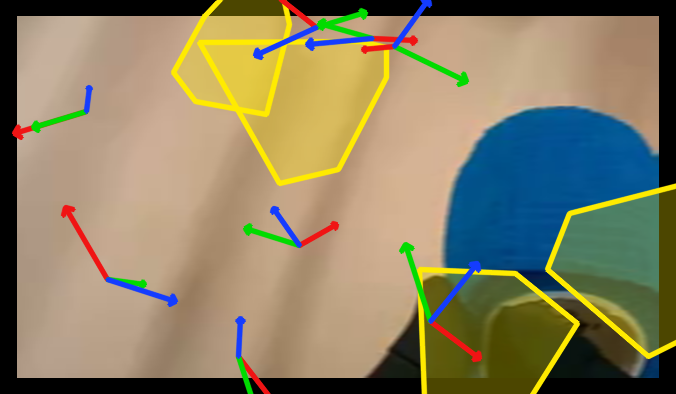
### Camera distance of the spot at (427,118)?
~303 millimetres

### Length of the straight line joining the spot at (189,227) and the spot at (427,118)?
~136 millimetres

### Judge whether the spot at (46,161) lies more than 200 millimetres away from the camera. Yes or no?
yes

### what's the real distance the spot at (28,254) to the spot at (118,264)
~37 millimetres

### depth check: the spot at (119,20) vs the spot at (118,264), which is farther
the spot at (119,20)

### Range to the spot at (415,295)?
~264 millimetres

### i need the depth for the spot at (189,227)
~268 millimetres

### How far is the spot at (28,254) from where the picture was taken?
~257 millimetres

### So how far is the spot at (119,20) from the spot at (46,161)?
~86 millimetres

